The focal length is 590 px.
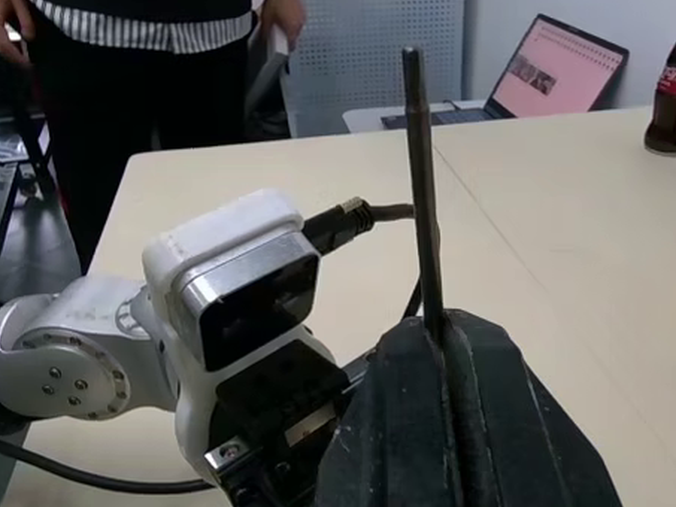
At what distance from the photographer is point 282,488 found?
0.604 feet

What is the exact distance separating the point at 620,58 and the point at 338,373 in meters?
0.911

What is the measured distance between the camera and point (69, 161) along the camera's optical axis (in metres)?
1.005

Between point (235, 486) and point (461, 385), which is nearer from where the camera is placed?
point (461, 385)

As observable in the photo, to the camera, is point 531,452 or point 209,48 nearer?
point 531,452

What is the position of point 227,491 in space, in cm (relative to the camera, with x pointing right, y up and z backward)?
(-3.4, -7.5, -18.2)

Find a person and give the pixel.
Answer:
[132, 14]

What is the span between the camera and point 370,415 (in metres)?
0.069

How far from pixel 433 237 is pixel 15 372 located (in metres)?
0.230

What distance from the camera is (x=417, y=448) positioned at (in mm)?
63

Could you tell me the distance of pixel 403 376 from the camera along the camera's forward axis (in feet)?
0.240

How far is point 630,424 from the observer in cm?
35.6

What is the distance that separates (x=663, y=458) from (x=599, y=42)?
2.709 ft

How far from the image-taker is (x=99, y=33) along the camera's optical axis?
2.963 feet

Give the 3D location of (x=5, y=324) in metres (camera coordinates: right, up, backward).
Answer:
(-0.145, -0.031, -0.263)

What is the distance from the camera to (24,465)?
1.164ft

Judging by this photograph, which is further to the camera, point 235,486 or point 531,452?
point 235,486

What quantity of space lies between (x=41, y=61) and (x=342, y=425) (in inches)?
40.21
